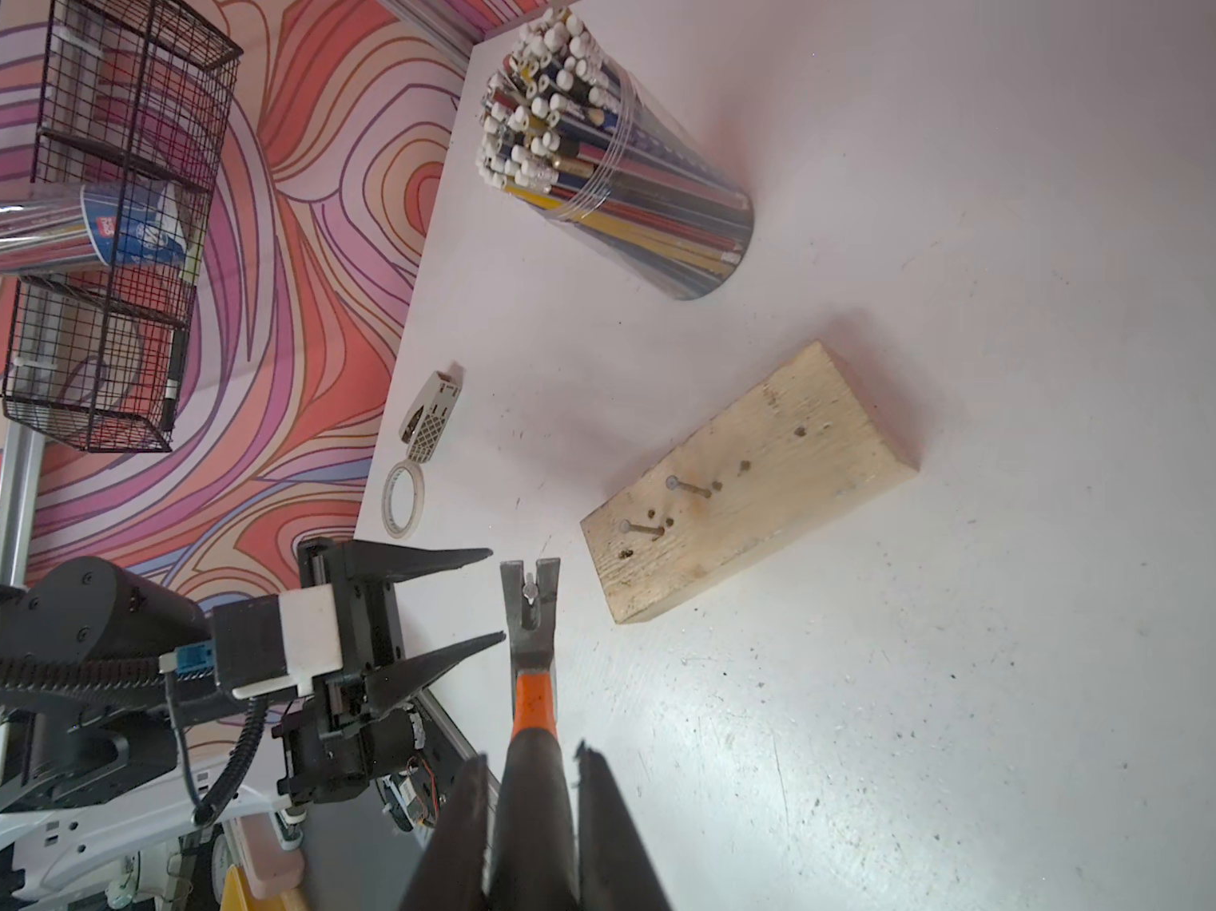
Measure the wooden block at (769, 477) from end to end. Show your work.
True span ≈ 19.9 cm
Endpoints: (607, 599), (863, 408)
Apparent span = √((863 − 607)² + (599 − 408)²) = 319 px
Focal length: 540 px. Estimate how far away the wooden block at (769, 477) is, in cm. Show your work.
Distance = focal length × true span / apparent span = 540 × 19.9 / 319 = 33.7 cm
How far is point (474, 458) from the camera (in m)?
0.600
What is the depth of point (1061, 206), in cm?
26.5
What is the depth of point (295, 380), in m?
0.707
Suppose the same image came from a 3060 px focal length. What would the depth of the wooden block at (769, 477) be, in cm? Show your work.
Distance = focal length × true span / apparent span = 3060 × 19.9 / 319 = 190.9 cm
